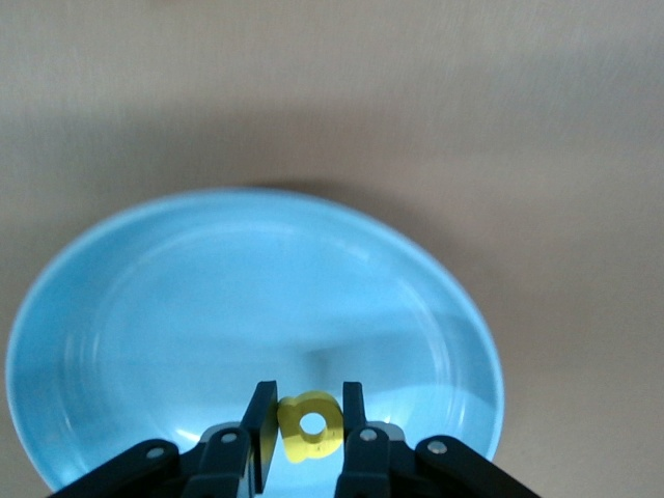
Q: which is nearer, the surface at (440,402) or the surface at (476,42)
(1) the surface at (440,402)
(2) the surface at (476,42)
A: 2
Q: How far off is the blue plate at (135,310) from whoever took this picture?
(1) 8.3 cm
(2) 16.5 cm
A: 2
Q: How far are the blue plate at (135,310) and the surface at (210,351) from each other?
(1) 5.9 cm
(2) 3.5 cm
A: 2
